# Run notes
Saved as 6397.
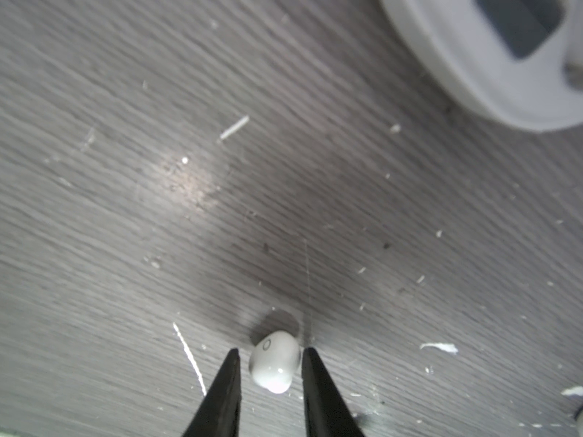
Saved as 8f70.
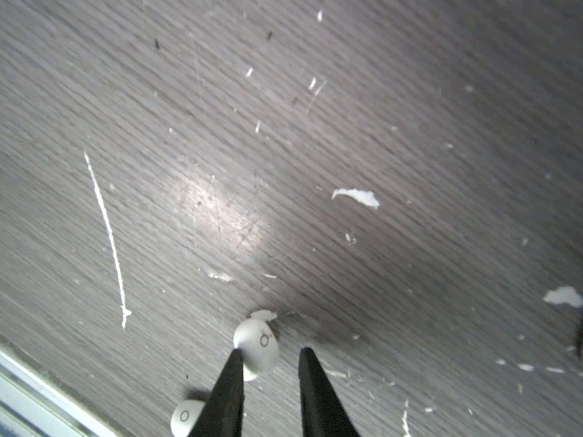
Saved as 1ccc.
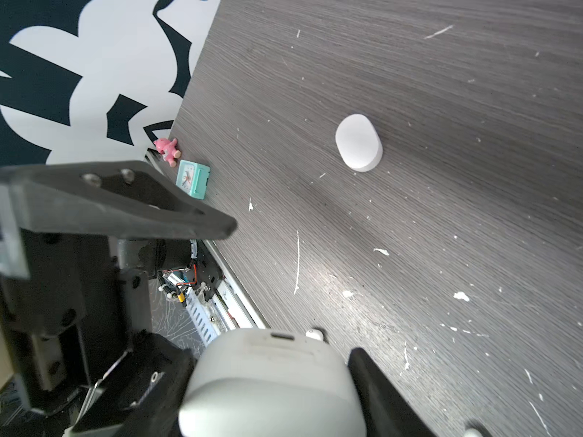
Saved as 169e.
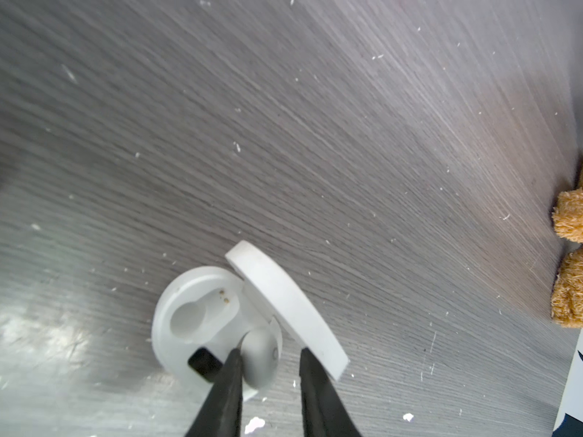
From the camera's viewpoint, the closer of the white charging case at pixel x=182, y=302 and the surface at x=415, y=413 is the white charging case at pixel x=182, y=302.
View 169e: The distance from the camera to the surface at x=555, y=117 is 28.2 centimetres.
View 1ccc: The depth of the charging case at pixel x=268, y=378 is 6.8 centimetres.
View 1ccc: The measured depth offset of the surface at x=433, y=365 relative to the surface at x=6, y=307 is 14.0 centimetres.
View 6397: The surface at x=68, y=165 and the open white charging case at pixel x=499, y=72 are 10.4 centimetres apart.
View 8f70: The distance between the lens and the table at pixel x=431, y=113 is 7.9 centimetres.
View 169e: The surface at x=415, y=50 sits 16.3 centimetres from the camera.
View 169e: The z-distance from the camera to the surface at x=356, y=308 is 15.7 centimetres.
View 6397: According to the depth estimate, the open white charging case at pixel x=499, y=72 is 4.8 centimetres from the camera.
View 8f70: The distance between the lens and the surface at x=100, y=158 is 9.5 centimetres.
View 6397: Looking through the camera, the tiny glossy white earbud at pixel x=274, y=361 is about 9.0 centimetres away.
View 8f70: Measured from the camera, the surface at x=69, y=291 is 11.4 centimetres away.
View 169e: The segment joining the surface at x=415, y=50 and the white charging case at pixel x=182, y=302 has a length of 19.1 centimetres.
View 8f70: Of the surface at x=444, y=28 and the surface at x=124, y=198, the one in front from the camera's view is the surface at x=444, y=28.
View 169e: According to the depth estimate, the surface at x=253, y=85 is 11.1 centimetres from the camera.
